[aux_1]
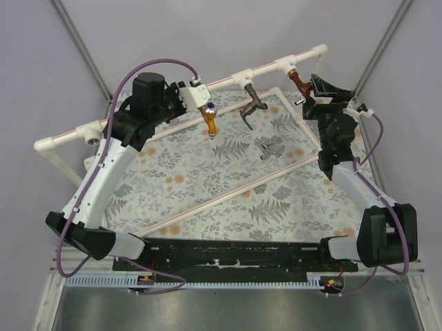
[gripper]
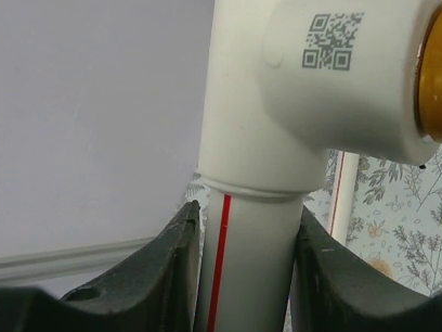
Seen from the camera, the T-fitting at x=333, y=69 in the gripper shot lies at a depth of 3 in.
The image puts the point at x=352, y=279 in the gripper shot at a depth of 3 in.
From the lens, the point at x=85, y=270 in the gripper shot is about 27 in away.
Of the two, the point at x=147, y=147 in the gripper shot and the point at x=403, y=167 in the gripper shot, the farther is the point at x=147, y=147 in the gripper shot.
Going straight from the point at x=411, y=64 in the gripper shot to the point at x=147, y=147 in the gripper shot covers 23 in.
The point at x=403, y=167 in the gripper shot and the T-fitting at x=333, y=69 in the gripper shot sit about 16 in from each other.
